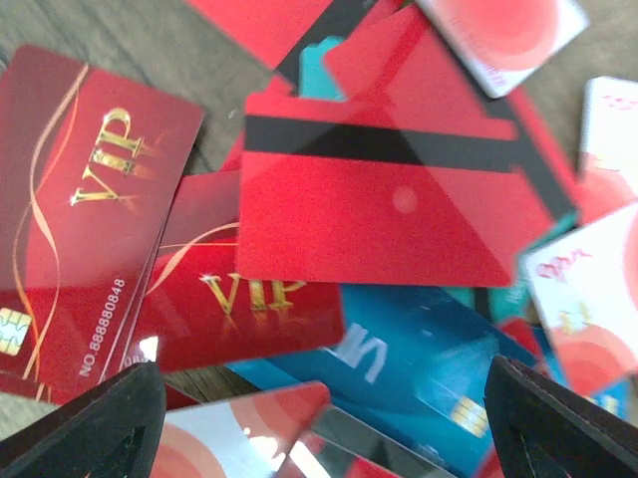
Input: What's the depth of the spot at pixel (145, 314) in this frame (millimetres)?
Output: 108 mm
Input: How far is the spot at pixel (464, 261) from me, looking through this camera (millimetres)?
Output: 126 mm
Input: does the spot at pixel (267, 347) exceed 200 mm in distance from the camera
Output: No
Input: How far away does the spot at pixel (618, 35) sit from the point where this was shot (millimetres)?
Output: 144 mm
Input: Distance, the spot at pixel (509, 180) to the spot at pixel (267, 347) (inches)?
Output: 3.7 in
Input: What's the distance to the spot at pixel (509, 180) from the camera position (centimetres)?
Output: 13.0 cm
